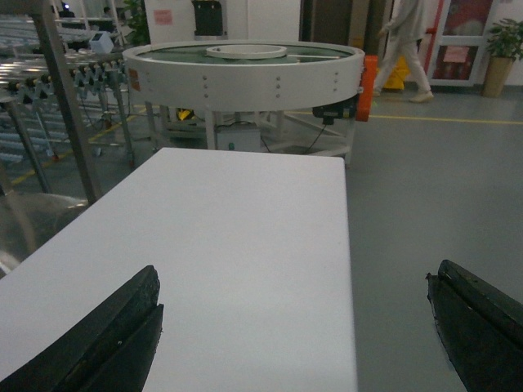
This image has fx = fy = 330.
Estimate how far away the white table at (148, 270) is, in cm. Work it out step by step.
Actual size ≈ 48.9 cm
Opposite edges: (14, 270), (350, 270)
Size in pixels = 350 - 14 = 336 px
Distance from the camera = focal length · actual size / size in pixels = 330 · 48.9 / 336 = 48.0 cm
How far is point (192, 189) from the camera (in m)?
0.704
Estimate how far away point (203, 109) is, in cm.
175.1
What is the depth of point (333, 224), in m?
0.581
